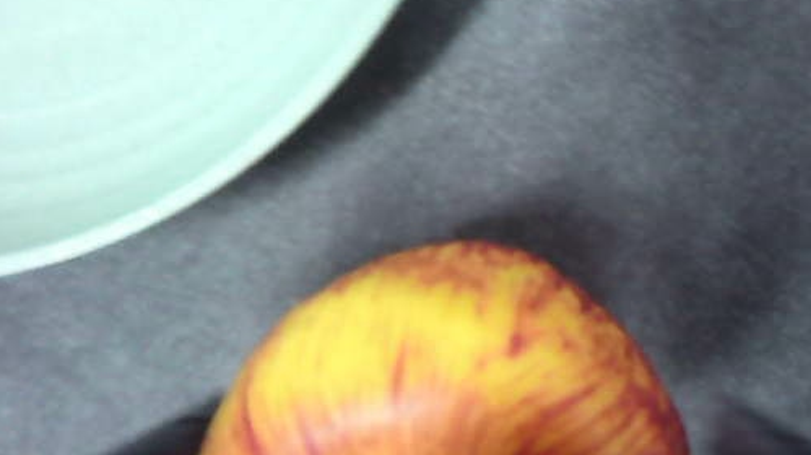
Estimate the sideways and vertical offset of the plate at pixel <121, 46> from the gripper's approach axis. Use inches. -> Aligning the claw with the plate at pixel <121, 46> in the gripper frame takes 2.6 inches to the left and 2.4 inches up.
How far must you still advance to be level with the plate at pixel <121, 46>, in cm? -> About 3.1 centimeters, forward only.
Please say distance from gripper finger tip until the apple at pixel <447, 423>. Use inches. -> About 2.1 inches.
